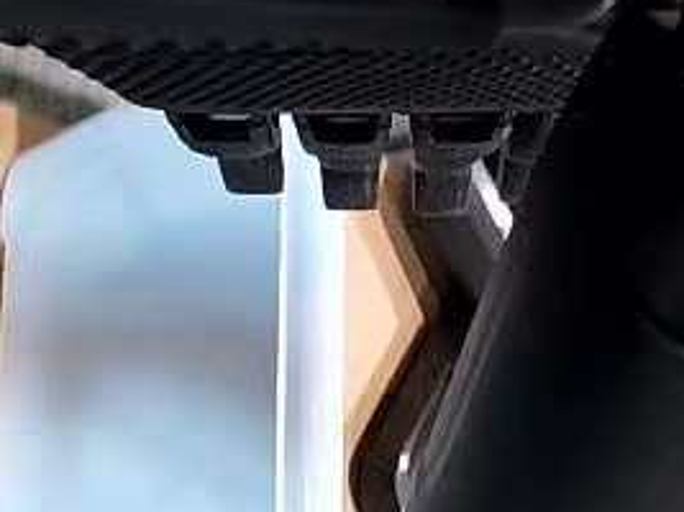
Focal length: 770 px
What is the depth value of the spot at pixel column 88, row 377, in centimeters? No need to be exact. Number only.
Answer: 45
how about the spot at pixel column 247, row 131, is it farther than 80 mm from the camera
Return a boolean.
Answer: True
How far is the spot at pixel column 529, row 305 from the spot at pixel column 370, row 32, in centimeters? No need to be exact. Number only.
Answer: 3
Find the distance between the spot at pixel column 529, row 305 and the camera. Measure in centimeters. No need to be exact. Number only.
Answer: 6
